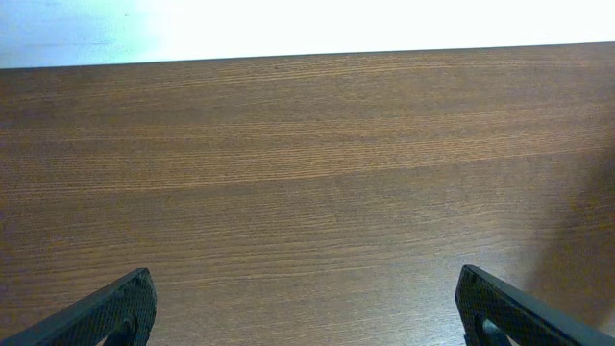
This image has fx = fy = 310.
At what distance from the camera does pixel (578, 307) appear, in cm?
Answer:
I'd say 35.6 centimeters.
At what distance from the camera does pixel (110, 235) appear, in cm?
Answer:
I'd say 31.8 centimeters.
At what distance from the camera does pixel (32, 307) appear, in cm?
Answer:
I'd say 29.9 centimeters.
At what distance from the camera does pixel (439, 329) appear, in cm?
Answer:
I'd say 33.6 centimeters.
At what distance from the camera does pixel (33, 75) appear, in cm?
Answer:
I'd say 33.9 centimeters.
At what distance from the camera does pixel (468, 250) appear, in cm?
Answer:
I'd say 35.5 centimeters.
